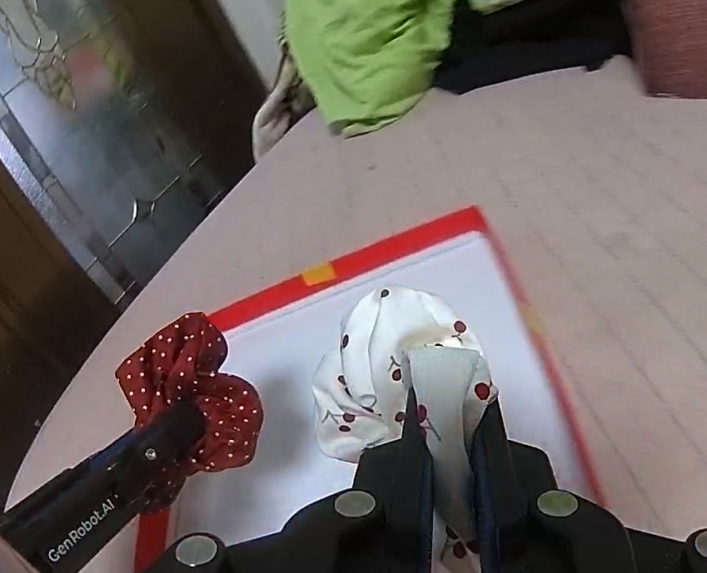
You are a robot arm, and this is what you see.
Question: Camera-to-red scrunchie at [230, 417] range, in metres?
Answer: 0.253 m.

Question: depth of point [233, 446]
(in metres)
Answer: 0.253 m.

Question: Which one is less deep in the scene, point [445, 374] or point [604, 51]?
Answer: Point [445, 374].

